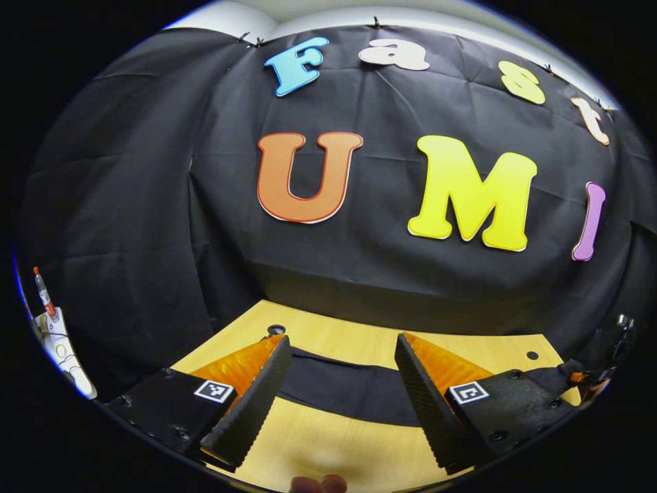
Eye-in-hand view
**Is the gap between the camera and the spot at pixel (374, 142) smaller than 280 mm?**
nope

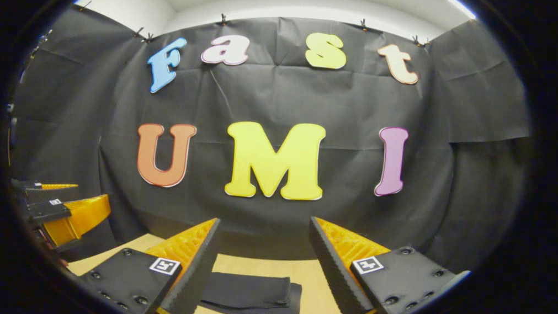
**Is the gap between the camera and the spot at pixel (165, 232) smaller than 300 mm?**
nope

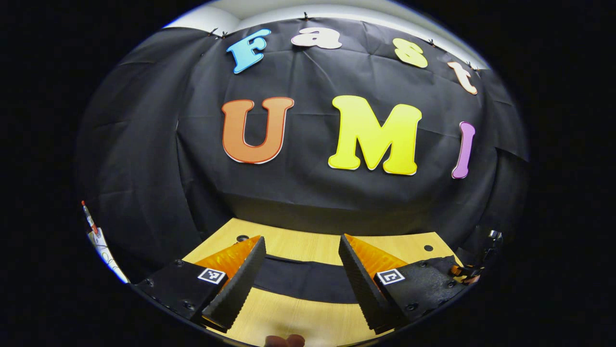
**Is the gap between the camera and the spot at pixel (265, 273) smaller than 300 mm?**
nope

